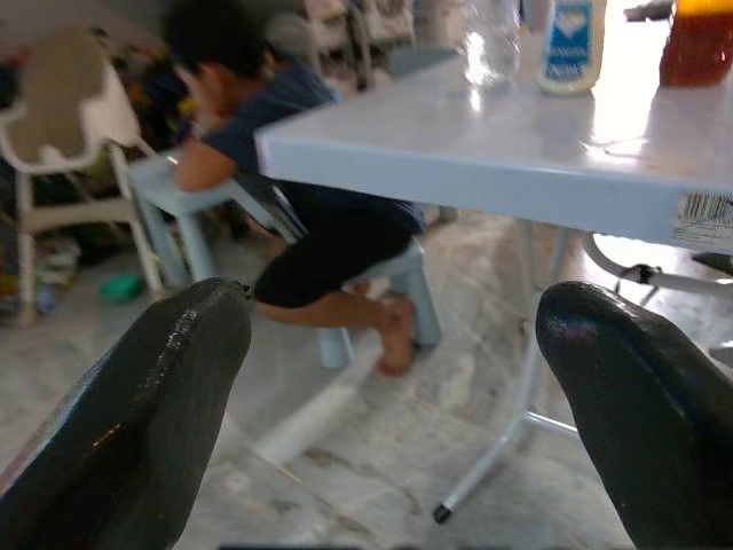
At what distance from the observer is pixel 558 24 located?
0.439 metres

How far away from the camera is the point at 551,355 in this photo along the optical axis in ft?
0.320

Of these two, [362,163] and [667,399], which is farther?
[362,163]

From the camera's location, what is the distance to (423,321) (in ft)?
4.009

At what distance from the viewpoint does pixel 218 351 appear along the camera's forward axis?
0.084 metres

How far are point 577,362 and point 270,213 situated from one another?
36.55 inches

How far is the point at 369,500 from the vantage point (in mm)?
936

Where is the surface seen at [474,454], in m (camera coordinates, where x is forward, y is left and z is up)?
(0.991, -0.224, -0.383)

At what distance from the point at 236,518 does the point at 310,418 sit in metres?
0.267

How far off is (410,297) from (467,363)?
230 mm

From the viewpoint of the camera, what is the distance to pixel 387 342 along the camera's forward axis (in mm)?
1164

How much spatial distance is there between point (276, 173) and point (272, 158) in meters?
0.015

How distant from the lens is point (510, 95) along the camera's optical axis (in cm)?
51.1

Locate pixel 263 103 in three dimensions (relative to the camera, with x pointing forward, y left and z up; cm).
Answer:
(89.5, 20.0, 32.5)

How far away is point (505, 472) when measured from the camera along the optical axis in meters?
0.947

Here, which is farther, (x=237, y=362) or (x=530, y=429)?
(x=530, y=429)

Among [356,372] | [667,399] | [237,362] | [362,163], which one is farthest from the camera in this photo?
[356,372]

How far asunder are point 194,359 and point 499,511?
96.3cm

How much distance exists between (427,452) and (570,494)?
0.943 ft

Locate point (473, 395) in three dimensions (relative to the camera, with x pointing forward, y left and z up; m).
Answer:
(1.123, -0.251, -0.293)

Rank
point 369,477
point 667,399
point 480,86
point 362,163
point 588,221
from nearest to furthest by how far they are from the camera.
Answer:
point 667,399 → point 588,221 → point 362,163 → point 480,86 → point 369,477

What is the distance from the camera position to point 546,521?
86.1 cm
